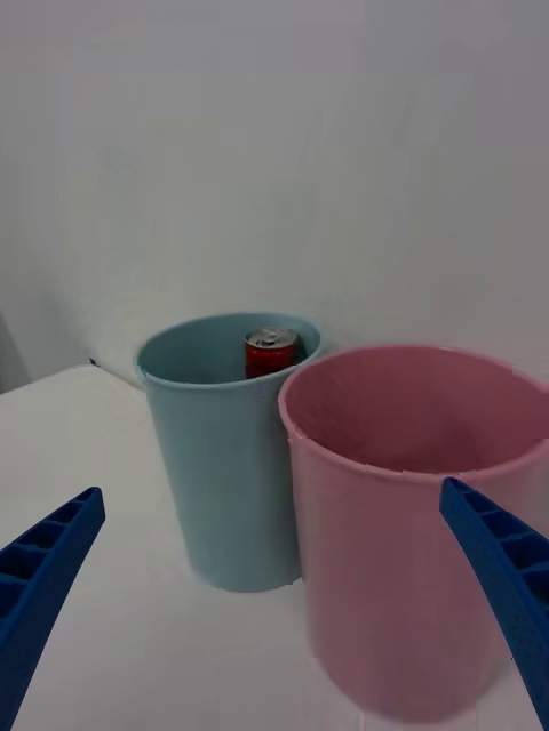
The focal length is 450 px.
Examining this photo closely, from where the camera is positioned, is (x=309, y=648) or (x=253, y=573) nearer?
(x=309, y=648)

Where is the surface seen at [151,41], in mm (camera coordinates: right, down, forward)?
(-130, -362, 489)

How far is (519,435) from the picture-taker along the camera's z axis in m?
0.286

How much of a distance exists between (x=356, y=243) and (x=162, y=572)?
36.5 centimetres

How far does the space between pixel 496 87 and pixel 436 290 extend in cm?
13.9

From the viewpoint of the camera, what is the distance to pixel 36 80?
715mm

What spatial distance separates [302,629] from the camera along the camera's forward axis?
1.242 ft

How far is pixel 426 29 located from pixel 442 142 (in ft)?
0.233

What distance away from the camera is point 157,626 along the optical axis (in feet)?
1.283

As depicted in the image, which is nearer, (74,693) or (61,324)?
(74,693)

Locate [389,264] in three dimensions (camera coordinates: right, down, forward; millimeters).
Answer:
(100, -88, 376)

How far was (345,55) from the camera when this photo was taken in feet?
1.113

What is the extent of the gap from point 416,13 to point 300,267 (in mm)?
217

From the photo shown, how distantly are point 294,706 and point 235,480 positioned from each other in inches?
6.64

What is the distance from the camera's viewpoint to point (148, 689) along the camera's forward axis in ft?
1.129

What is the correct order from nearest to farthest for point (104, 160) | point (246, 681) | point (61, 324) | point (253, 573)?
1. point (246, 681)
2. point (253, 573)
3. point (104, 160)
4. point (61, 324)

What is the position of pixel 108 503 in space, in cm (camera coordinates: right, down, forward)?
(-19.6, 16.3, 54.3)

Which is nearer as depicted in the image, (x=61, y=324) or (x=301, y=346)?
(x=301, y=346)

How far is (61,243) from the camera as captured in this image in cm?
87.1

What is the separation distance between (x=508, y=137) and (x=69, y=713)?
51.0cm

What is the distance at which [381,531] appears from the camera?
9.38 inches

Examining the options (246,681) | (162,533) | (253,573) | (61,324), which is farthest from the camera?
(61,324)

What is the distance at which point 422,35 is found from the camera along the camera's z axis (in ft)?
0.977
